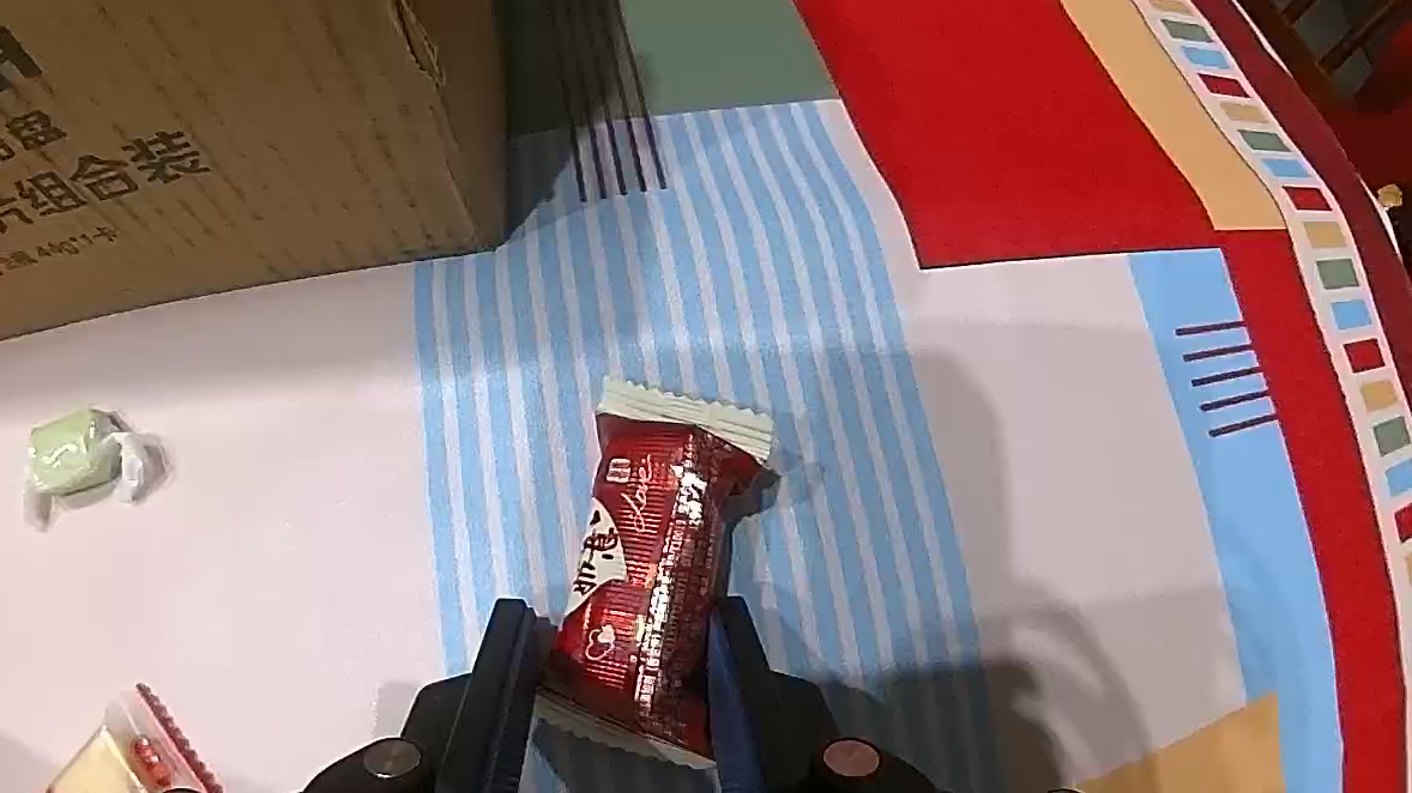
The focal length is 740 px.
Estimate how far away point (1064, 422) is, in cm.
13.9
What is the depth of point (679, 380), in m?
0.146
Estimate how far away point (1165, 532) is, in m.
0.129
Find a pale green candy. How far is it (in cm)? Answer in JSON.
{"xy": [70, 456], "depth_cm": 13.7}
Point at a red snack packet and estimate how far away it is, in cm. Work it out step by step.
Position in the image: (676, 456)
Opposite edges: (620, 744), (691, 398)
Span in pixels = √((691 − 620)² + (744 − 398)²) = 353 px
Real span ≈ 5.9 cm
Distance = focal length × real span ÷ span in pixels = 740 × 5.9 ÷ 353 = 12.4 cm
